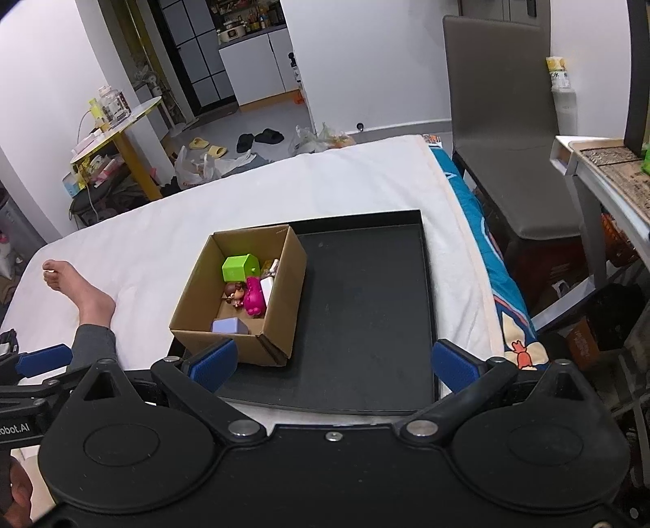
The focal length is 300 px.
[request] Identify the one closer to the camera: the black tray or the grey chair.
a. the grey chair
b. the black tray
[reply] b
[request] Identify the one closer to the camera: the magenta toy or the brown cardboard box.
a. the magenta toy
b. the brown cardboard box
[reply] b
[request] How long is the green block, measured along its longest visible side?
a. 12.5 centimetres
b. 6.7 centimetres
[reply] b
